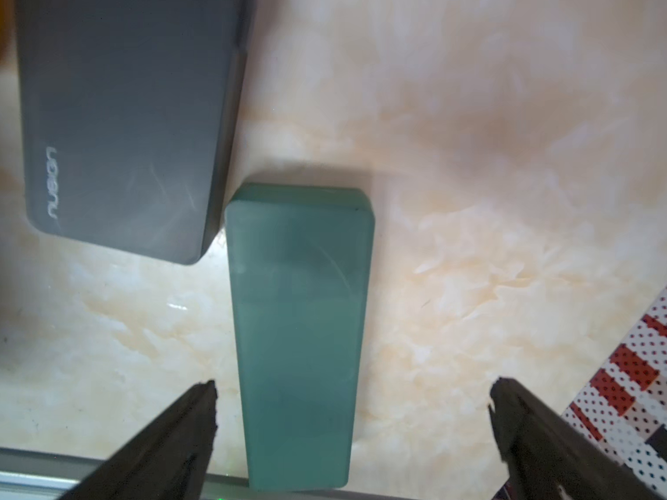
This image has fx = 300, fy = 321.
> How big is the gap between the gripper tips and the green case near x=301, y=325 (centimetres)? A rough figure will do. Tell me briefly.
approx 6 centimeters
